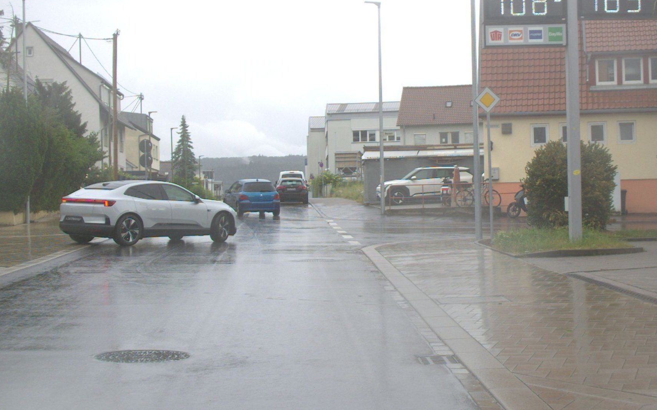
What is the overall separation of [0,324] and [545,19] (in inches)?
953

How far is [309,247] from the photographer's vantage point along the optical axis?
70.7m

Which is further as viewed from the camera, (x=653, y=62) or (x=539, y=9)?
(x=653, y=62)

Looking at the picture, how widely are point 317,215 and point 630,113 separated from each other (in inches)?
996

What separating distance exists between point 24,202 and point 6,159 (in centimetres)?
155

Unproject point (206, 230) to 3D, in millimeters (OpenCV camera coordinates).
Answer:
(-3019, 631, 32321)

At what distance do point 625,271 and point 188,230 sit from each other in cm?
1454

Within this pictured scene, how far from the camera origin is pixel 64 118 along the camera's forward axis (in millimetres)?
48450

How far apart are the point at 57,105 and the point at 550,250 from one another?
2910 cm

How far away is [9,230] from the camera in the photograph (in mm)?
44137

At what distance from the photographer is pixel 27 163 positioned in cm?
4405

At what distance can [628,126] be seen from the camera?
48.6 meters

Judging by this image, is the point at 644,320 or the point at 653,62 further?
the point at 653,62

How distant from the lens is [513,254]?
23983mm

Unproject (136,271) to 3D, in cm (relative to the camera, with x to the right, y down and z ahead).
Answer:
(-454, 156, 3091)

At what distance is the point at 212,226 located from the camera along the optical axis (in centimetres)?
3251

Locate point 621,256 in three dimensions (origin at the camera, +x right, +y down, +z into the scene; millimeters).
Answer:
(5235, 911, 23486)

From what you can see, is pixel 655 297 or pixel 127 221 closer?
pixel 655 297

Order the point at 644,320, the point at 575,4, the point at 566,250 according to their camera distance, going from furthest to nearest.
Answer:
the point at 575,4 > the point at 566,250 > the point at 644,320

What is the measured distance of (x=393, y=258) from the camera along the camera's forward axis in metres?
24.8

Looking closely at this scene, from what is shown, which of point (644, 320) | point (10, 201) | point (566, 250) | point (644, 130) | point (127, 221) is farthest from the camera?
point (644, 130)

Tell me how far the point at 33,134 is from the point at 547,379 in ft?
120

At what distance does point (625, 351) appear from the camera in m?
11.2
